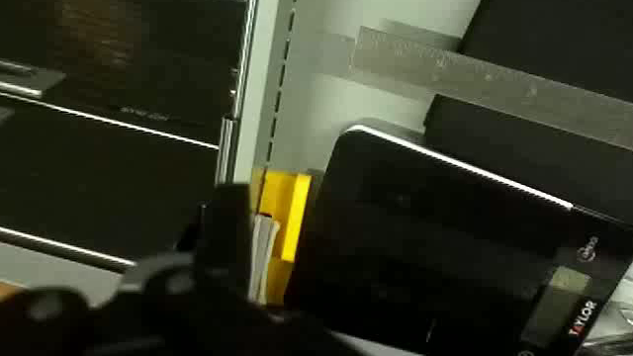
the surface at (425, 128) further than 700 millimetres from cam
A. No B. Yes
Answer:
A
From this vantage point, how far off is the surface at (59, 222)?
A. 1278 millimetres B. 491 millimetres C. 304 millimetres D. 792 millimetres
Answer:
B
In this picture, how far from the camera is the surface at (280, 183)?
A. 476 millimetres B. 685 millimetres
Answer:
A
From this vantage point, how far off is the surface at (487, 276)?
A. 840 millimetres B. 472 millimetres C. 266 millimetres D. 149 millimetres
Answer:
B
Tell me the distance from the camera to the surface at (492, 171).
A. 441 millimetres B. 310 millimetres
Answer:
A
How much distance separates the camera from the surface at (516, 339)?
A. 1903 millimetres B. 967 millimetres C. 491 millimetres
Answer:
C
